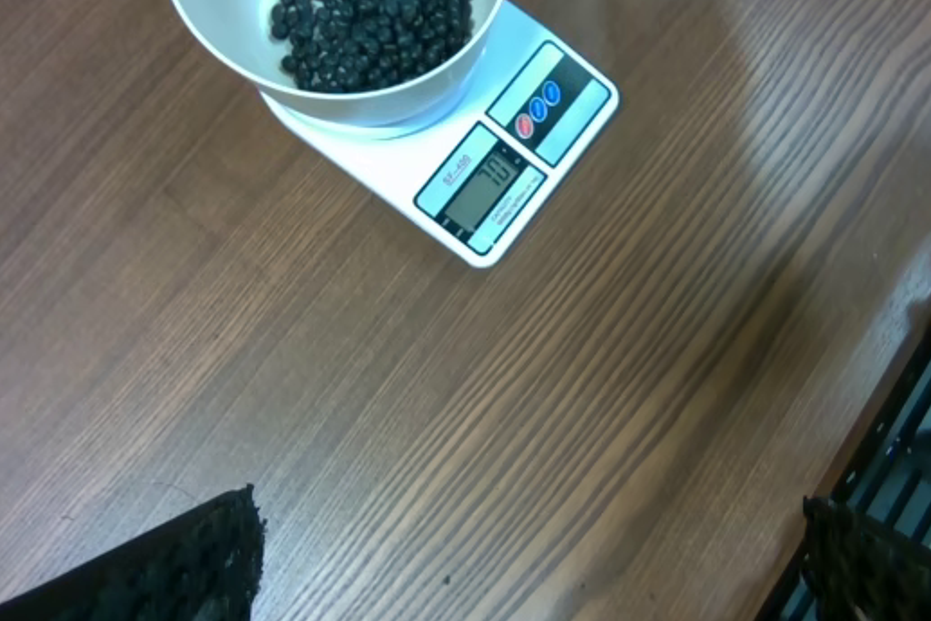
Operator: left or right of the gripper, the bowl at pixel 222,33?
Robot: left
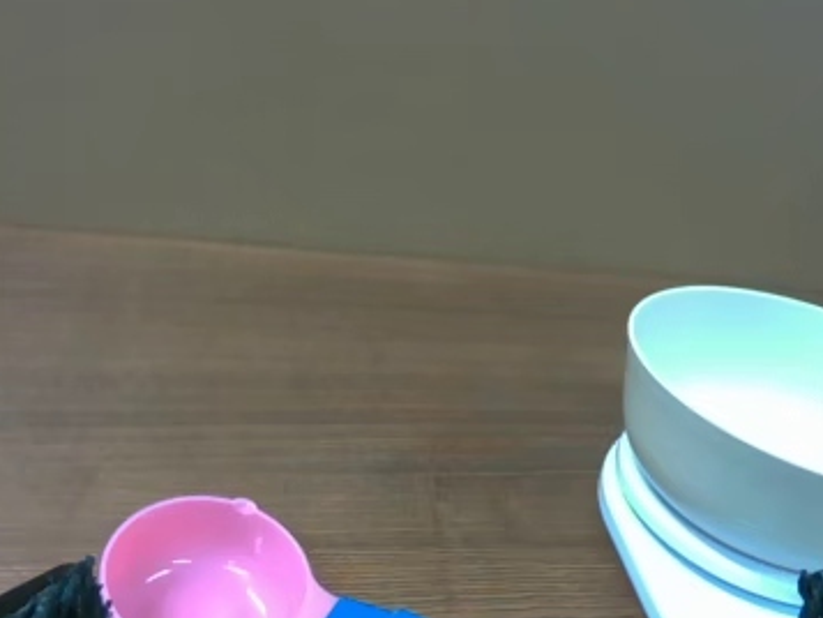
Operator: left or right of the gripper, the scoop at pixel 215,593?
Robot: left
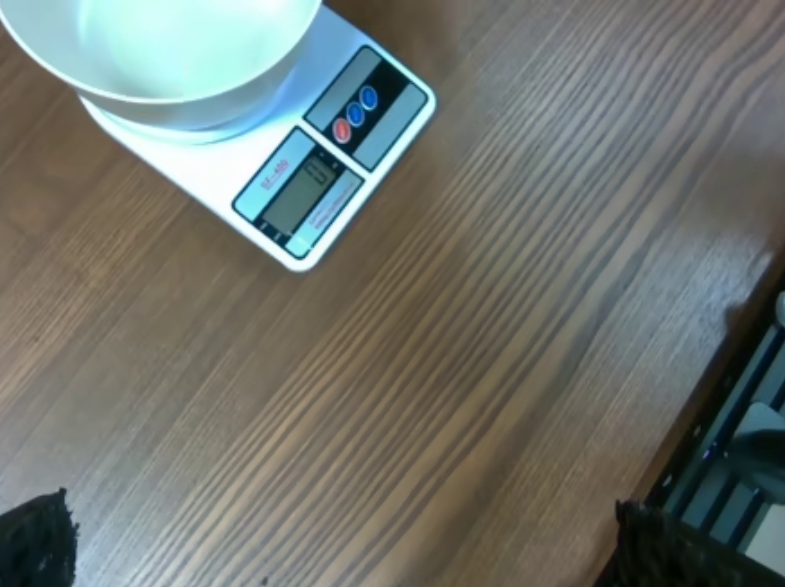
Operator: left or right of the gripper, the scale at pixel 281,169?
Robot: left
